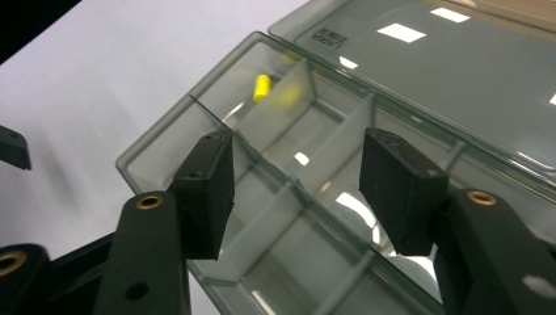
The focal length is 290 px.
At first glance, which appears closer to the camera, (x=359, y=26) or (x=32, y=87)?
(x=359, y=26)

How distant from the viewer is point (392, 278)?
0.480 feet

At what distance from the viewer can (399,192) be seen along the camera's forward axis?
0.078m

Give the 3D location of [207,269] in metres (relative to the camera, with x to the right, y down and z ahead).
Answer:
(-0.032, 0.052, 0.132)

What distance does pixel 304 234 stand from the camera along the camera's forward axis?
16.8 cm

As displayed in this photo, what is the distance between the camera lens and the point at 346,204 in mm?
169

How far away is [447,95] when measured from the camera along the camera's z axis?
0.182 metres

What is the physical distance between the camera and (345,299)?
0.487 ft

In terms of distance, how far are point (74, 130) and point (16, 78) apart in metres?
0.160

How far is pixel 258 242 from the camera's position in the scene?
0.153 m

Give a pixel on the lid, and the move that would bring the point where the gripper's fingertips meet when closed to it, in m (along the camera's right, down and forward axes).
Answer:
(331, 37), offset (0.035, -0.104, 0.120)

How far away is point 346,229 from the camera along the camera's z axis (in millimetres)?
155

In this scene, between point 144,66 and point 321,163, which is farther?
point 144,66

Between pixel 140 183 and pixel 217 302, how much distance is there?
0.304ft

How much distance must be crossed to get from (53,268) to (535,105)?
0.760 feet

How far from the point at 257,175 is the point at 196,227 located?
4.60 inches

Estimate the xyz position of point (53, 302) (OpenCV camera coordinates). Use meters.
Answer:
(-0.048, 0.031, 0.060)

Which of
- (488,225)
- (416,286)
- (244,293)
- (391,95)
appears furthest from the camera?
(391,95)
